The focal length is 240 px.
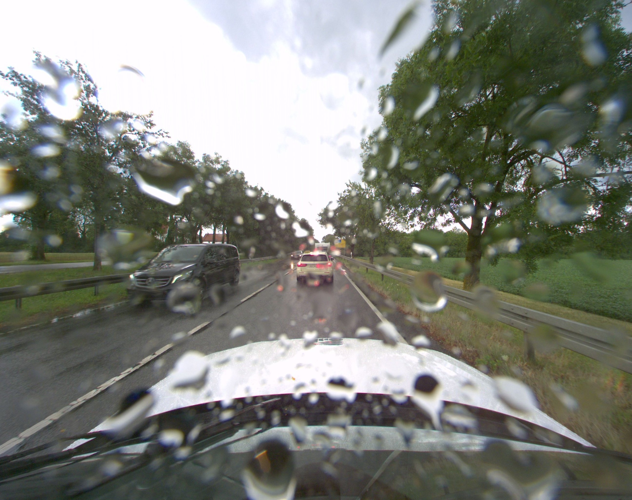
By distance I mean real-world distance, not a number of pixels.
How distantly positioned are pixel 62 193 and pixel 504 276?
3458 centimetres

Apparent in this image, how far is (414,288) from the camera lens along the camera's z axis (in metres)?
7.14

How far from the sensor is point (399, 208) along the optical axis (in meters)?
15.2

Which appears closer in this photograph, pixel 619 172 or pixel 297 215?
pixel 619 172

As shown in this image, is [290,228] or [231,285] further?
[290,228]

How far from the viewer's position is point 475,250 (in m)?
9.37

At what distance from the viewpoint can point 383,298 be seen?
24.7 feet

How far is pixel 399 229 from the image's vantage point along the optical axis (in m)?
26.0

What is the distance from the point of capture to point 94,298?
296 inches

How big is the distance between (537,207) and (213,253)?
1021cm

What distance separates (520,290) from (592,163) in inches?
511

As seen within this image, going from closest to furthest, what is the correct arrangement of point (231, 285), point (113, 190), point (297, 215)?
1. point (231, 285)
2. point (113, 190)
3. point (297, 215)

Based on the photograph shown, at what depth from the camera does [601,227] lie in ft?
16.5

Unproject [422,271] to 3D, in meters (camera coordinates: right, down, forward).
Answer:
(12.23, 2.74, 28.40)

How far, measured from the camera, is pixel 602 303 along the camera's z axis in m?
10.9

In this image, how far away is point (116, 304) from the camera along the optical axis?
24.0 ft

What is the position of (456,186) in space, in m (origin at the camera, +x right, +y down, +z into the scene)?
(4.77, -2.14, 8.29)

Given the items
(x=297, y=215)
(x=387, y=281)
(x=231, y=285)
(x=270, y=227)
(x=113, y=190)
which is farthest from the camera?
(x=297, y=215)

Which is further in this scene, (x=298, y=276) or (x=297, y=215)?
(x=297, y=215)

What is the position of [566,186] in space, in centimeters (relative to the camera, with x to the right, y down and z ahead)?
(529, -131, 509)

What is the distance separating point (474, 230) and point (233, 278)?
10073 millimetres

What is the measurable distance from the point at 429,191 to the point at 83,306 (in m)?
11.2

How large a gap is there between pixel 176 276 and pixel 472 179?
9.17 metres
